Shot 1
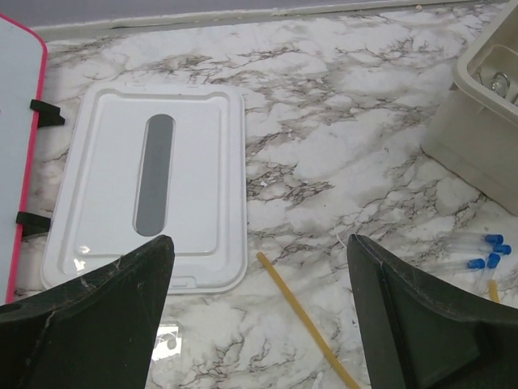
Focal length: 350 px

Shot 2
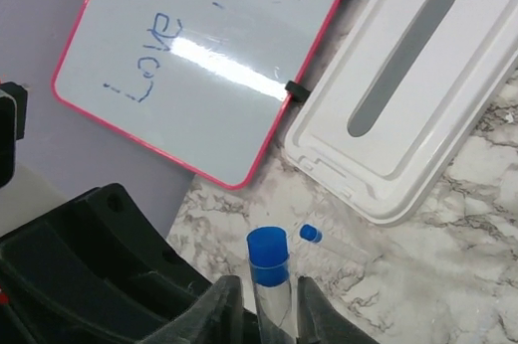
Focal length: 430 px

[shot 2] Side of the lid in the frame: right.
